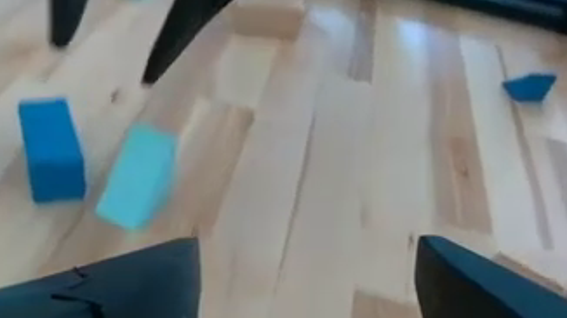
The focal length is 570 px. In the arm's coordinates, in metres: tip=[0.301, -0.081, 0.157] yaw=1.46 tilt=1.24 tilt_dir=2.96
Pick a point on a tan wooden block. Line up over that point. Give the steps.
Tan wooden block: at (268, 11)
Going straight down, the gripper lands: below the picture
Error right in the picture ≈ 0.027 m
Error up in the picture ≈ 0.417 m
Picture right, in the arm's axes = (cos(yaw), sin(yaw)) = (cos(1.46), sin(1.46)) = (0.111, 0.994)
Picture up, in the arm's axes = (-sin(yaw), cos(yaw)) = (-0.994, 0.111)
Move = error right × picture right + error up × picture up = 0.027 × (0.111, 0.994) + 0.417 × (-0.994, 0.111) = (-0.412, 0.073) m
Goal = tip + move = (0.301, -0.081) + (-0.412, 0.073) = (-0.111, -0.008) m
Length of the move = √((-0.412)² + 0.073²) = 0.418 m
Lined up before moving (within 0.02 m)? 0.418 ≥ 0.02, so no
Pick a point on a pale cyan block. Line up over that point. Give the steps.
Pale cyan block: at (140, 179)
Going straight down, the gripper lands: below the picture
Error right in the picture ≈ -0.051 m
Error up in the picture ≈ 0.177 m
Picture right, in the arm's axes = (cos(yaw), sin(yaw)) = (cos(1.46), sin(1.46)) = (0.111, 0.994)
Picture up, in the arm's axes = (-sin(yaw), cos(yaw)) = (-0.994, 0.111)
Move = error right × picture right + error up × picture up = -0.051 × (0.111, 0.994) + 0.177 × (-0.994, 0.111) = (-0.182, -0.031) m
Goal = tip + move = (0.301, -0.081) + (-0.182, -0.031) = (0.119, -0.112) m
Length of the move = √((-0.182)² + (-0.031)²) = 0.185 m
Lined up before moving (within 0.02 m)? 0.185 ≥ 0.02, so no
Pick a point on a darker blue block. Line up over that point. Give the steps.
Darker blue block: at (54, 159)
Going straight down, the gripper lands: below the picture
Error right in the picture ≈ -0.099 m
Error up in the picture ≈ 0.174 m
Picture right, in the arm's axes = (cos(yaw), sin(yaw)) = (cos(1.46), sin(1.46)) = (0.111, 0.994)
Picture up, in the arm's axes = (-sin(yaw), cos(yaw)) = (-0.994, 0.111)
Move = error right × picture right + error up × picture up = -0.099 × (0.111, 0.994) + 0.174 × (-0.994, 0.111) = (-0.184, -0.079) m
Goal = tip + move = (0.301, -0.081) + (-0.184, -0.079) = (0.117, -0.160) m
Length of the move = √((-0.184)² + (-0.079)²) = 0.200 m
Lined up before moving (within 0.02 m)? 0.200 ≥ 0.02, so no
